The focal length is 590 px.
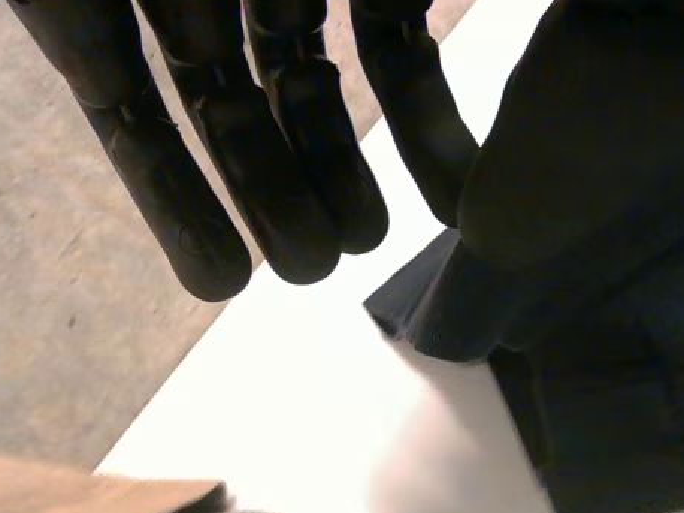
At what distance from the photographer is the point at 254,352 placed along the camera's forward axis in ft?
1.446

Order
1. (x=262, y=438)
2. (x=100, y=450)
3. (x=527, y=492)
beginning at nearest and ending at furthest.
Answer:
(x=527, y=492), (x=262, y=438), (x=100, y=450)

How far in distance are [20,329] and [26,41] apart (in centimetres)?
24.2

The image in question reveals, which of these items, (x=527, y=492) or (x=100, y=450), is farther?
(x=100, y=450)

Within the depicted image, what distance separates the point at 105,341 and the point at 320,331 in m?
0.260

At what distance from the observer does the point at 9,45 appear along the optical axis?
50.3cm

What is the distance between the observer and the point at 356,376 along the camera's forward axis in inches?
12.11

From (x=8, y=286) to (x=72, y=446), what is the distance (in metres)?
0.152

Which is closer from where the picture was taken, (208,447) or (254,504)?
(254,504)

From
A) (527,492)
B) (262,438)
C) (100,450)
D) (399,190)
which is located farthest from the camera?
(100,450)

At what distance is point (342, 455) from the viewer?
0.268 m

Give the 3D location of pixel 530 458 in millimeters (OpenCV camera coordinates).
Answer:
(64, 69, 192)

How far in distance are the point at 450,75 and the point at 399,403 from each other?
0.398 meters

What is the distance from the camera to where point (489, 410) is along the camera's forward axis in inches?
8.71

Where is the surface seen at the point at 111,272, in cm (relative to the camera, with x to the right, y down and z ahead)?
(-20.9, 1.6, 54.1)

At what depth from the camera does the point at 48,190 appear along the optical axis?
51.8 centimetres

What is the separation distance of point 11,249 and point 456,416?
430mm

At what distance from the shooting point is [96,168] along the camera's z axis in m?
0.534

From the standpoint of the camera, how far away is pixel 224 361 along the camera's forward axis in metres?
0.477

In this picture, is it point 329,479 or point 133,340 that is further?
point 133,340

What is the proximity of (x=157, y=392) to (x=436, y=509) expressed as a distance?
0.408 meters

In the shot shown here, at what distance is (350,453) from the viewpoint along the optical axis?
26.4 centimetres

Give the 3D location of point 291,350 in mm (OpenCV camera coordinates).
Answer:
(-33, 63, 391)
